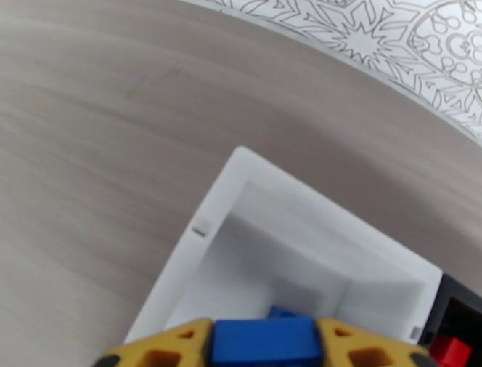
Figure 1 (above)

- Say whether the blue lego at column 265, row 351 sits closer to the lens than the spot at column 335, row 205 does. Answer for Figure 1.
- Yep
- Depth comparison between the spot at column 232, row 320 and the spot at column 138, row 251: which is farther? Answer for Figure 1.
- Farther: the spot at column 138, row 251
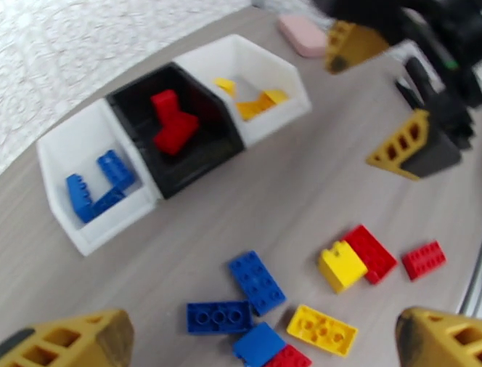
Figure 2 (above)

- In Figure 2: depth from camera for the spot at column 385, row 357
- It's 9.6 inches away.
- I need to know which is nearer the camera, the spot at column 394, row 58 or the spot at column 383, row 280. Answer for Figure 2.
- The closer one is the spot at column 383, row 280.
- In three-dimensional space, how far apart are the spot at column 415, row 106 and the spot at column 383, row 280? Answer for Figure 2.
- ~12.3 inches
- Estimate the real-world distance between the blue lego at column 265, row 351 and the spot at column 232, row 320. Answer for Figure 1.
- Roughly 0.6 inches in a straight line.
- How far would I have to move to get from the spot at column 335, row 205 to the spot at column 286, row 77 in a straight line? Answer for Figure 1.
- approx 5.5 inches
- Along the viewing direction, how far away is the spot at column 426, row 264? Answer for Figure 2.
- Roughly 11.1 inches from the viewpoint.
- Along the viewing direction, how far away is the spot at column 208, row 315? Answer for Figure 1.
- It's about 6.7 inches away.
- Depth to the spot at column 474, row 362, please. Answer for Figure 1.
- The spot at column 474, row 362 sits about 5.5 inches away.
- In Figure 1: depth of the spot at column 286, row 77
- I'd estimate 8.8 inches.
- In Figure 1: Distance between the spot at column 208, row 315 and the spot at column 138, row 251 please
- Roughly 2.3 inches in a straight line.
